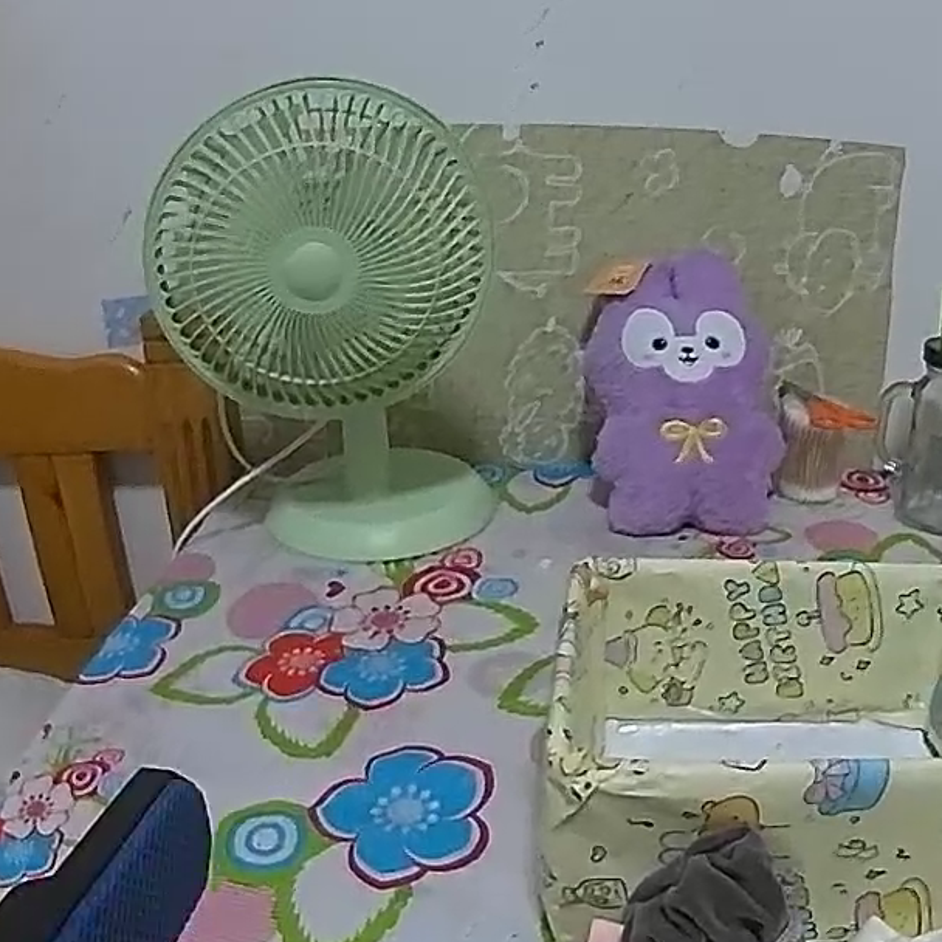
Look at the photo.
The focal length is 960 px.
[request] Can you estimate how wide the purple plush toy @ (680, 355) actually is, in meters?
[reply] I'd say 0.124 m.
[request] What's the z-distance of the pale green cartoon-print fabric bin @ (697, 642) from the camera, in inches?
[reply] Depth: 17.4 in.
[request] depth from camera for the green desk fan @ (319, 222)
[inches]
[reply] Approximately 20.2 in.
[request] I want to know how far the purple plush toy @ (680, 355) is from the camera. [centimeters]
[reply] It's 68.0 cm away.
